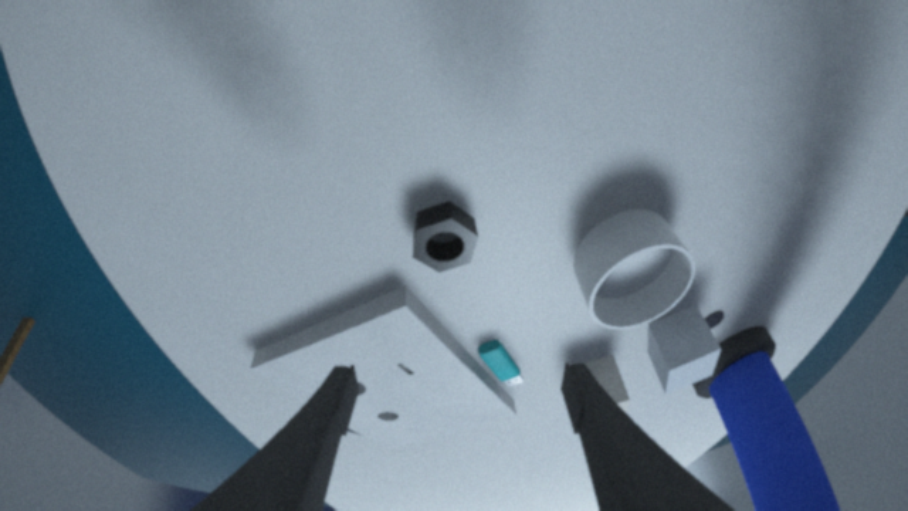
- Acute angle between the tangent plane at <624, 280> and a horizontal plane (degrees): 0°
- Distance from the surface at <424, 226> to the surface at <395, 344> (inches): 3 in
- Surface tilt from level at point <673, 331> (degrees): 90°
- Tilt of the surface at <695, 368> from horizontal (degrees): 1°
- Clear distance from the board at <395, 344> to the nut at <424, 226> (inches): 1 in
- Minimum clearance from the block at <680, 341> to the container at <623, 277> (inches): 2 in
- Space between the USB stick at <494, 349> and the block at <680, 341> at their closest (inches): 4 in
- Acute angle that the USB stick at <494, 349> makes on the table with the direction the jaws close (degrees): 65°
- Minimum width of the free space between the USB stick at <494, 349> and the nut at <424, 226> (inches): 3 in
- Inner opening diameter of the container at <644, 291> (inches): 2 in
